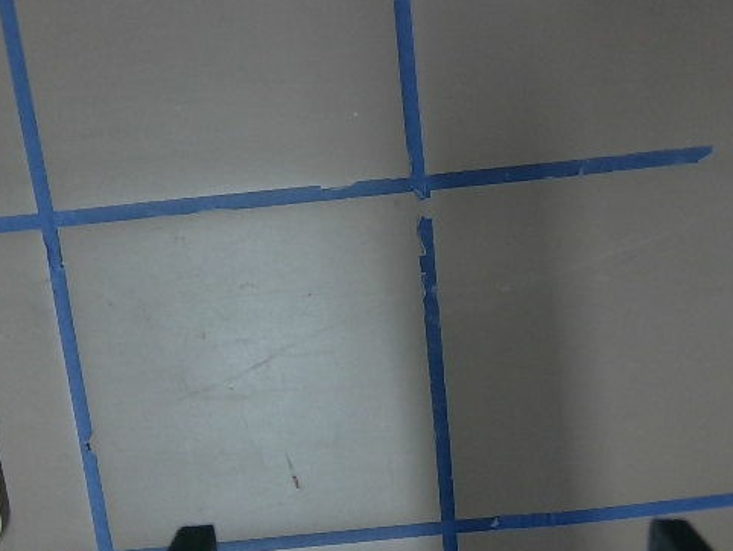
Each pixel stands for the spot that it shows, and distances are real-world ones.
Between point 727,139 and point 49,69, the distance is 43 centimeters.
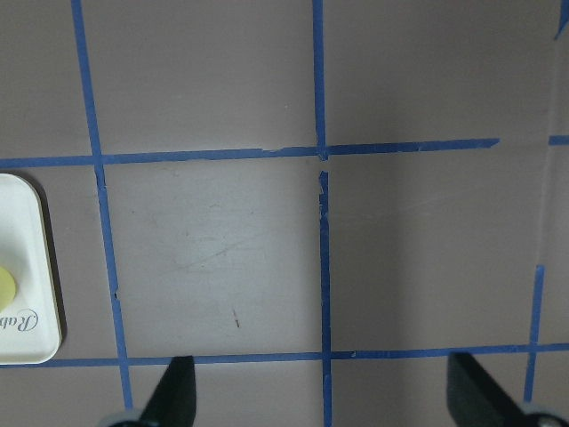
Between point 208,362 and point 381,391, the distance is 21 centimeters.
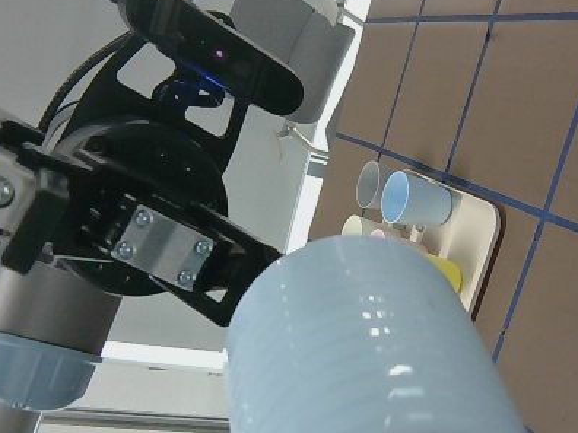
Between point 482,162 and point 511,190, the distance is 8 centimeters.
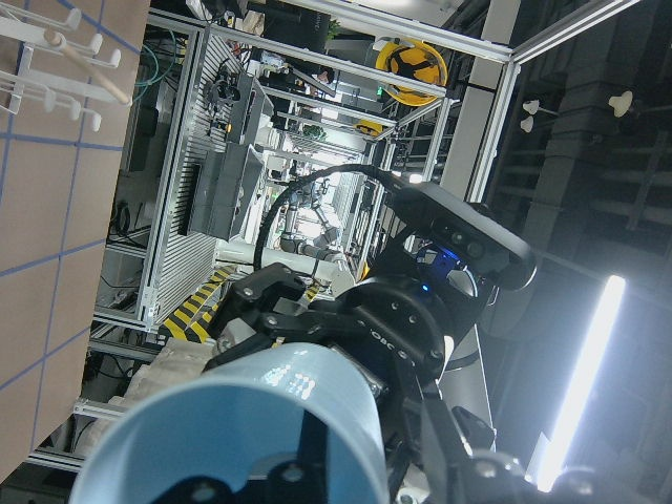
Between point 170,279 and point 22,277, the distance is 119 centimeters.
